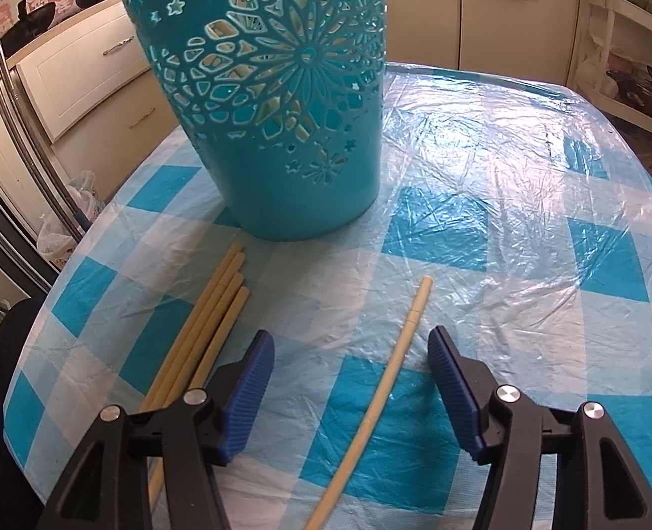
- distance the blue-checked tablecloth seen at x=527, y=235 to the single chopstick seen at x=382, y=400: 12.0 centimetres
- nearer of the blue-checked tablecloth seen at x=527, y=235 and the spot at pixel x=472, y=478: the spot at pixel x=472, y=478
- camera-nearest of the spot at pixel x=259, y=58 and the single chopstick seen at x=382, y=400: the spot at pixel x=259, y=58
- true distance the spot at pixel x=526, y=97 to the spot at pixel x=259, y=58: 30.5 centimetres
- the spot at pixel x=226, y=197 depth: 16.1 centimetres
